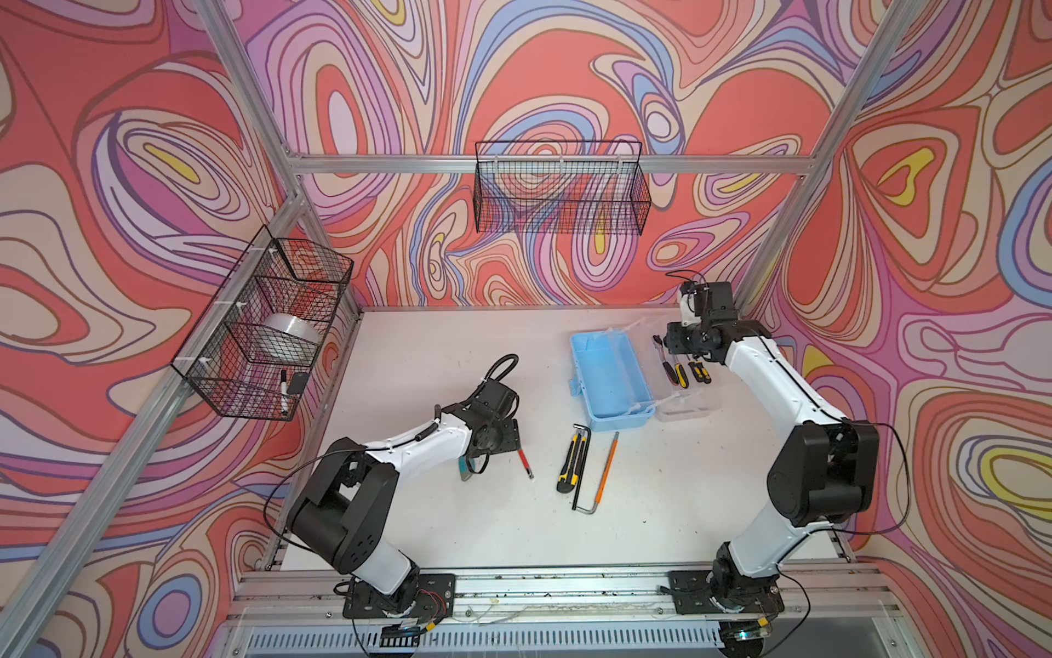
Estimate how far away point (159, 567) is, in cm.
59.8
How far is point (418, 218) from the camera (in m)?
1.049
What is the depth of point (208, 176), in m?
0.709
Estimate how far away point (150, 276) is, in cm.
59.4
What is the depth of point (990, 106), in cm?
58.9
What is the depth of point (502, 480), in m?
0.893
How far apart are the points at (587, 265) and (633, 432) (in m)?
0.498
